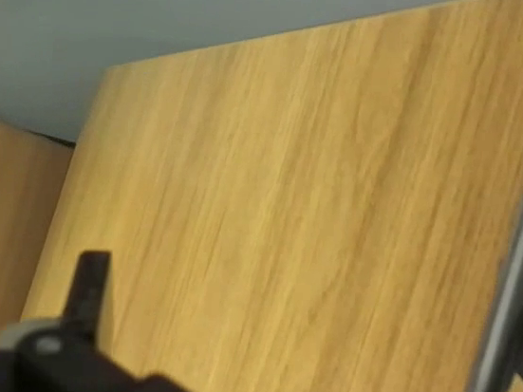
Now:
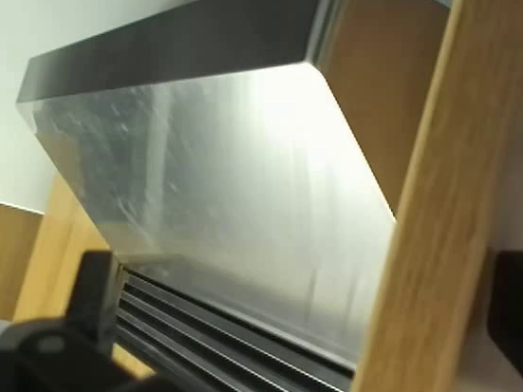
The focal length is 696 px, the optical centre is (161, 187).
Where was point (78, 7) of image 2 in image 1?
out of view
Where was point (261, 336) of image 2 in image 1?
out of view
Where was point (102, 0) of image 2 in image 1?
out of view
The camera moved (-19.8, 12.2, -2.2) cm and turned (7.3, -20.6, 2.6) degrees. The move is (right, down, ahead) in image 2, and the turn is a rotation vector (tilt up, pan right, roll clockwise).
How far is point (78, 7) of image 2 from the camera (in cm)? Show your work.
Same point in image 1: out of view, so can't triangulate
Depth by eye ≈ 175.1 cm
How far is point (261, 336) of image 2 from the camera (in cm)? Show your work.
Same point in image 1: out of view, so can't triangulate
Depth by eye ≈ 84.7 cm
